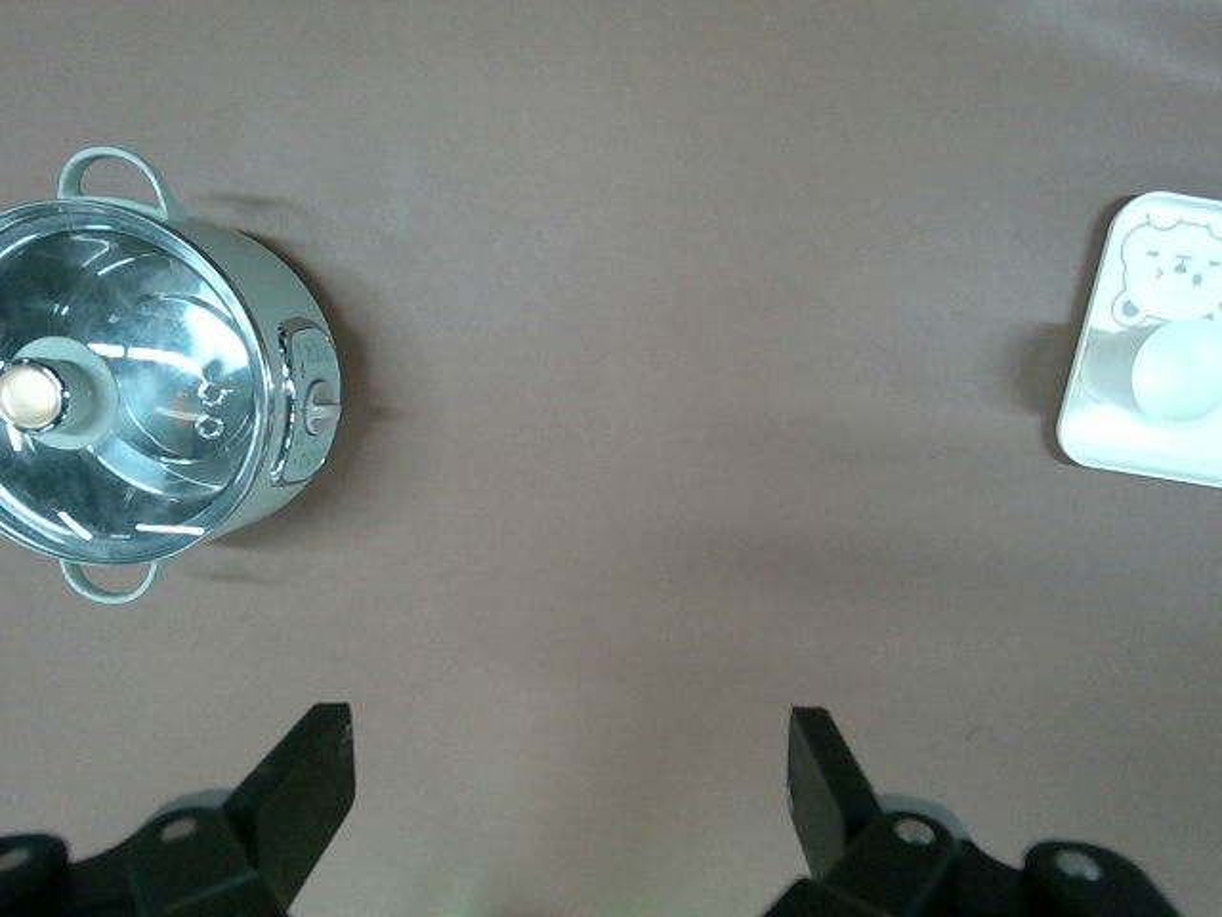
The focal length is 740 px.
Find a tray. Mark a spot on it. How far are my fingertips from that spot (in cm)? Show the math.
Where the fingertips would meet: pixel (570, 746), depth ≈ 16.4 cm
Tray: pixel (1144, 436), depth ≈ 60.8 cm
Forward = object depth - fingertip depth = 60.8 - 16.4 = 44.4 cm
Right of the fingertips ≈ 44.8 cm
Down from the fingertips ≈ -8.7 cm
Total distance = √(forward² + right² + down²) = √(44.4² + 44.8² + (-8.7)²) = 63.7 cm
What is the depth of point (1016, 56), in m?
0.567
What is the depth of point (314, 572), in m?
0.647
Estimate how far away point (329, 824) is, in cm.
14.0
